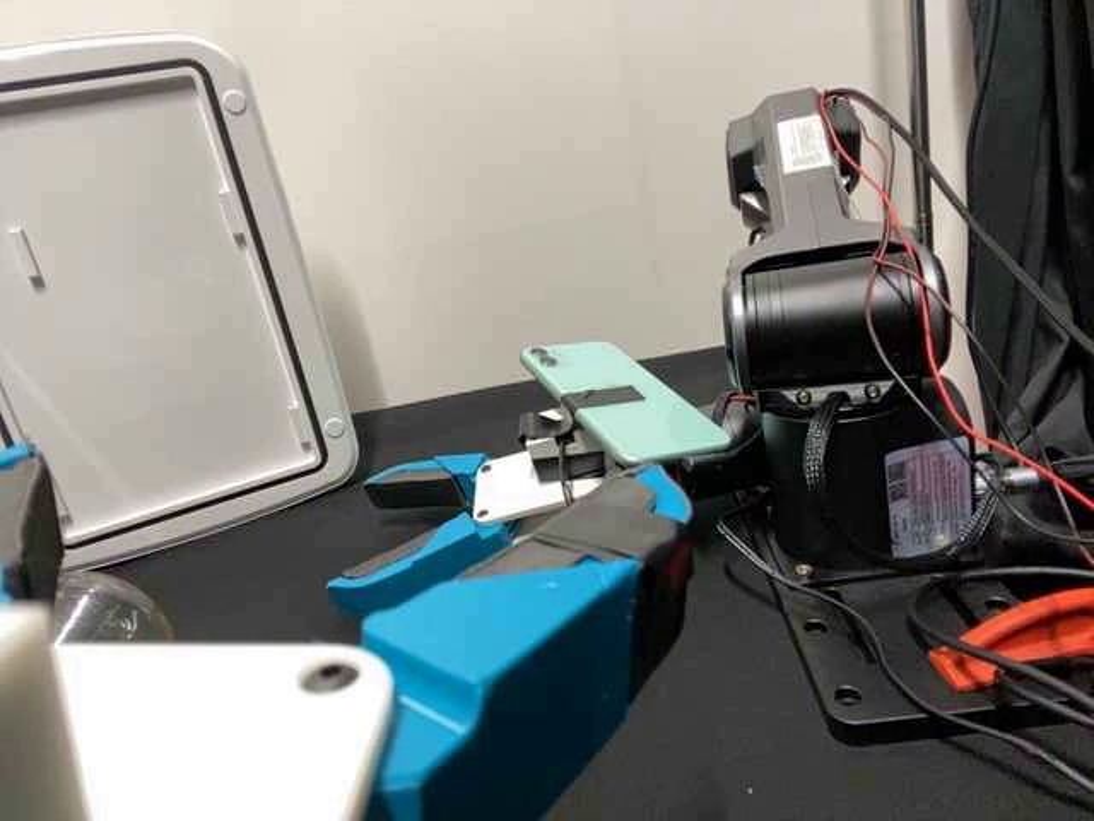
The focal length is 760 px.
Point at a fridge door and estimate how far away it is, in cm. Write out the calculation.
Position in the image: (154, 289)
Edges: (62, 42), (212, 531)
Apparent size = √((212 - 62)² + (531 - 42)²) = 511 px
Actual size ≈ 35.2 cm
Distance from the camera = focal length × actual size / apparent size = 760 × 35.2 / 511 = 52.4 cm
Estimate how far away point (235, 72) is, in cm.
55.0
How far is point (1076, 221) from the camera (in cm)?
58.7
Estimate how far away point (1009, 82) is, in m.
0.569
